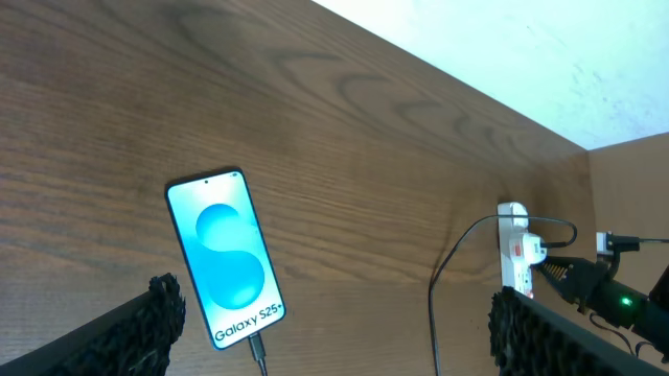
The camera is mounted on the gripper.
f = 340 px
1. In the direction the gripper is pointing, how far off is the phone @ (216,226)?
For the fingertips to be even with the phone @ (216,226), the arm must advance 20 cm.
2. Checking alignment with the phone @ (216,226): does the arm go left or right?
With the gripper as reference, the phone @ (216,226) sits to the left.
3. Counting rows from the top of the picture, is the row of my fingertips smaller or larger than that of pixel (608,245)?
The row number is larger for the fingertips.
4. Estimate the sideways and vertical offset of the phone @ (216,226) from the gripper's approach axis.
The alignment correction needed for the phone @ (216,226) in the end effector's frame is 11 cm to the left and 10 cm down.
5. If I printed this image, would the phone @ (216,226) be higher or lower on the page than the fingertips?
The phone @ (216,226) is higher in the image.
